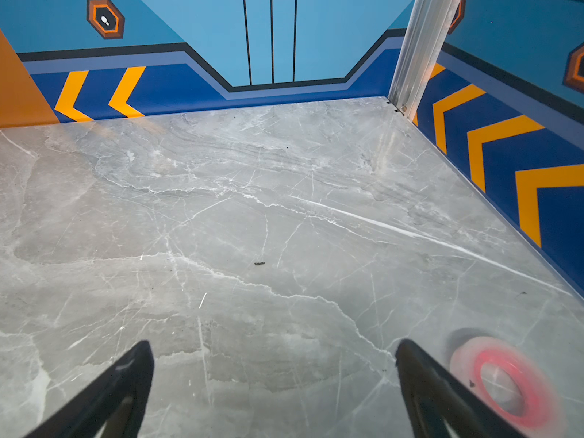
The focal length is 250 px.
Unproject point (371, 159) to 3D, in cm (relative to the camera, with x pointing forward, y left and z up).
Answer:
(30.2, -9.5, 6.7)

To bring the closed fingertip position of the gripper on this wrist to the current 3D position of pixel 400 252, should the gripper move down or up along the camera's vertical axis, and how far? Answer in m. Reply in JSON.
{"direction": "up", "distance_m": 0.023}

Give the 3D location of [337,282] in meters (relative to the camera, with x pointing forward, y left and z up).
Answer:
(0.198, -0.036, -0.047)

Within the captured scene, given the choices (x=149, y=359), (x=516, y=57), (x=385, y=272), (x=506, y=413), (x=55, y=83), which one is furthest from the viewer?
(x=55, y=83)

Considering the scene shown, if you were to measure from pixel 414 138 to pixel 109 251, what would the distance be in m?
0.368

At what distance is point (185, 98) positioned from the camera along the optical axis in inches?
15.56

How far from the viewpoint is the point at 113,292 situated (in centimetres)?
18.5

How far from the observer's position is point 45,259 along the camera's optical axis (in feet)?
0.662

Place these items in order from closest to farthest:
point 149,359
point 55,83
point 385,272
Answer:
point 149,359
point 385,272
point 55,83

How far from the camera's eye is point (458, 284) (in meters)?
0.200

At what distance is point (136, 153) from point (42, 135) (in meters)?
0.165

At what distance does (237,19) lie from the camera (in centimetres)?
33.8

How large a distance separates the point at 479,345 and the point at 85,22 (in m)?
0.532

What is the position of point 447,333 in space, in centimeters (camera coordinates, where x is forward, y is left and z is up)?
(17.5, -10.6, -7.3)

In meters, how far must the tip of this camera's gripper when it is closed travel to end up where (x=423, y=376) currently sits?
0.050

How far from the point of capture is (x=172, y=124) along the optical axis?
0.349m

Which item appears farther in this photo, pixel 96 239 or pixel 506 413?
pixel 96 239

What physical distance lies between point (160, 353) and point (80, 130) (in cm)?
34.9

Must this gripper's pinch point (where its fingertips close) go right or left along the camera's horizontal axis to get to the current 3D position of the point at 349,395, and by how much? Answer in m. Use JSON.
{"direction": "right", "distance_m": 0.039}

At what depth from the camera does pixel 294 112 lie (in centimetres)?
37.4

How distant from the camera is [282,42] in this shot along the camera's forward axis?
36.8 centimetres

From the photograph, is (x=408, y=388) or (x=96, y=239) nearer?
(x=408, y=388)

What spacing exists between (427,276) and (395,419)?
10.0 cm

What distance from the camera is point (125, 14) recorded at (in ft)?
1.020

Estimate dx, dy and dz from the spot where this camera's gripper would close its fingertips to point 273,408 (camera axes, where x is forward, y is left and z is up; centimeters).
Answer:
(4.9, 0.6, -5.4)

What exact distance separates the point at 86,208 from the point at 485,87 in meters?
0.477
